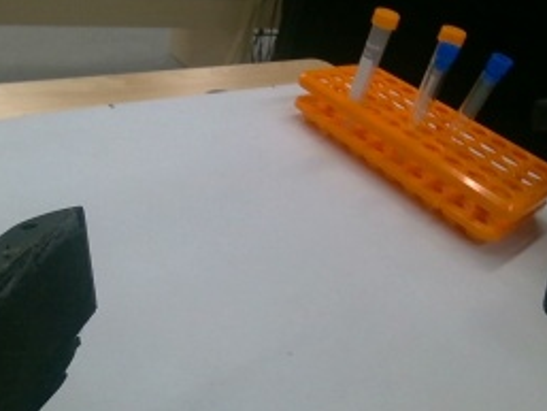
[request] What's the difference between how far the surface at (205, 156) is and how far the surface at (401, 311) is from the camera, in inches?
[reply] 3.6 inches
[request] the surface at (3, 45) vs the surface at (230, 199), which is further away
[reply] the surface at (3, 45)
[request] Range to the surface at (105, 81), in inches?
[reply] 19.7 inches
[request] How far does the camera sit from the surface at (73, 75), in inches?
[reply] 75.7 inches
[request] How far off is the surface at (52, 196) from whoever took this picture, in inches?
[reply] 12.0 inches
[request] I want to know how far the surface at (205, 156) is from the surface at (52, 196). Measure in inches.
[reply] 5.1 inches
